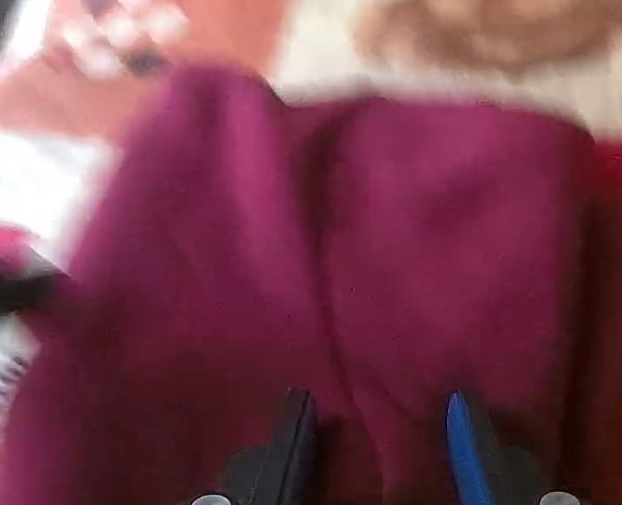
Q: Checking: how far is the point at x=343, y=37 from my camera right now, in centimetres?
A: 29.9 centimetres
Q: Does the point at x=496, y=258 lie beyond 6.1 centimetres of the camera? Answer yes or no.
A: Yes
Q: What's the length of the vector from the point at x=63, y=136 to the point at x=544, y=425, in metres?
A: 0.366 metres
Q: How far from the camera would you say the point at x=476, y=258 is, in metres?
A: 0.135 metres
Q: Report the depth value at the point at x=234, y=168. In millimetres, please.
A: 176 millimetres
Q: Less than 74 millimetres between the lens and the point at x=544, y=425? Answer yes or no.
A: No
